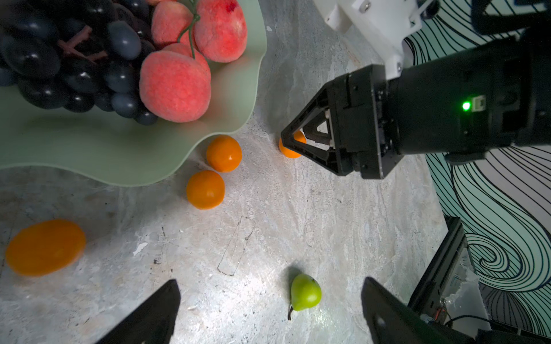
(1) Along the viewing direction, how far away is the spot at (250, 70), in mm?
Solution: Around 153 millimeters.
(2) Along the viewing direction, how far away is the spot at (64, 142), in mm?
Solution: Around 106 millimeters.
(3) Along the viewing direction, how far away is the spot at (145, 176), in mm?
Solution: Around 118 millimeters.
